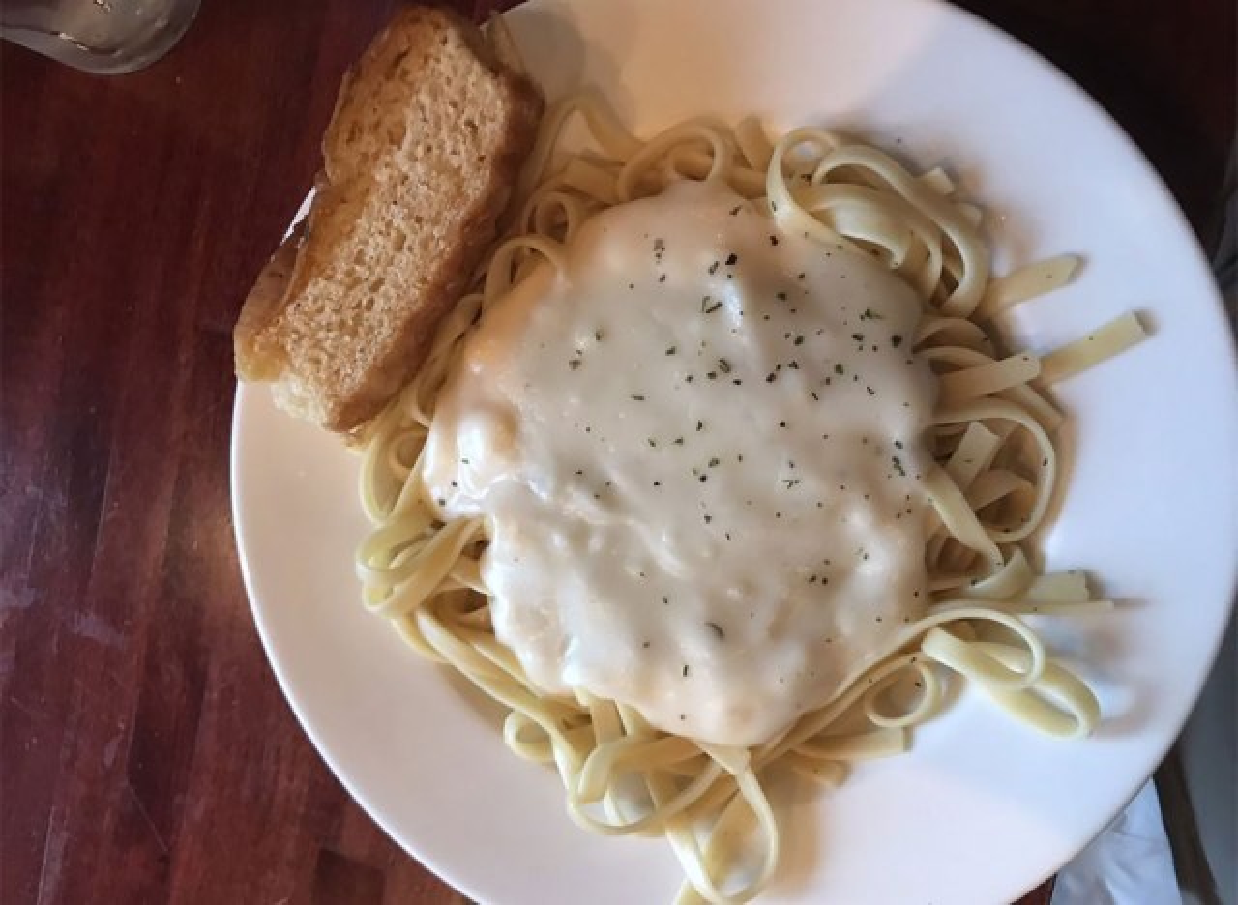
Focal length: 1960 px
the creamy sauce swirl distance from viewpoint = 544 millimetres
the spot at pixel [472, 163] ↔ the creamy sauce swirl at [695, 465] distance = 105 millimetres
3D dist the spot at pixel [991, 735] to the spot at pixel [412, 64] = 248 millimetres
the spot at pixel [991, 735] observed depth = 536 millimetres
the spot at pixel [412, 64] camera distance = 556 millimetres
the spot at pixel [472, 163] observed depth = 547 millimetres
